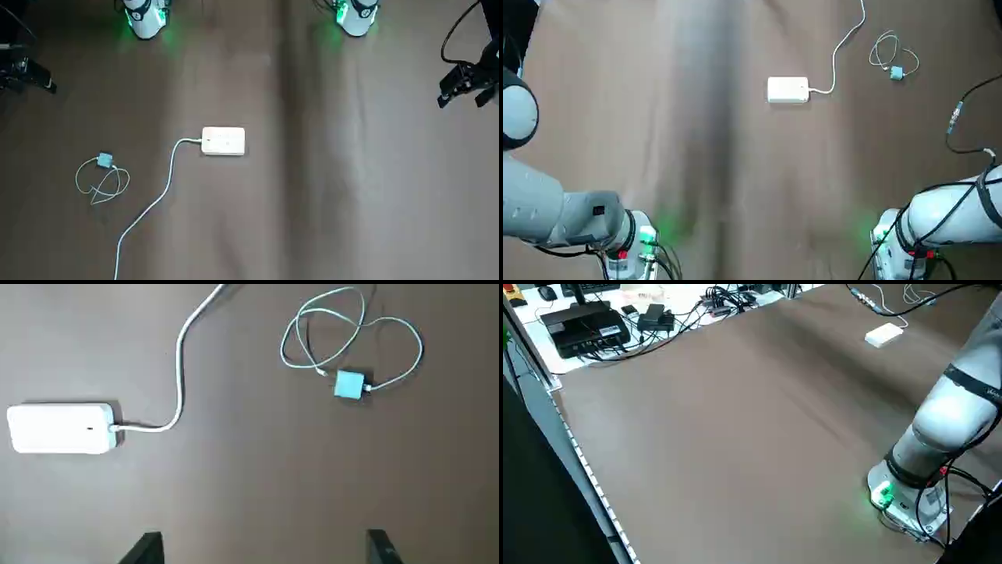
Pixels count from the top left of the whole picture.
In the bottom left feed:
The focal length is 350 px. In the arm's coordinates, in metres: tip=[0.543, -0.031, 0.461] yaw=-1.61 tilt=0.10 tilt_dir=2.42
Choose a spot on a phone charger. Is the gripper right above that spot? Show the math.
Phone charger: pixel (351, 385)
Spot straight below the gripper: (299, 393)
Offset right in the image: about 0.086 m
Offset up in the image: about 0.016 m
Image right, in the arm's axes = (cos(yaw), sin(yaw)) = (cos(-1.61), sin(-1.61)) = (-0.039, -0.999)
Image up, in the arm's axes = (-sin(yaw), cos(yaw)) = (0.999, -0.039)
Move = offset right * image right + offset up * image up = 0.086 * (-0.039, -0.999) + 0.016 * (0.999, -0.039) = (0.013, -0.087) m
Goal = tip + move = (0.543, -0.031) + (0.013, -0.087) = (0.556, -0.118) m
Length of the move = sqrt(0.013^2 + (-0.087)^2) = 0.088 m
Lined up (within 0.02 m)? 0.088 >= 0.02, so no
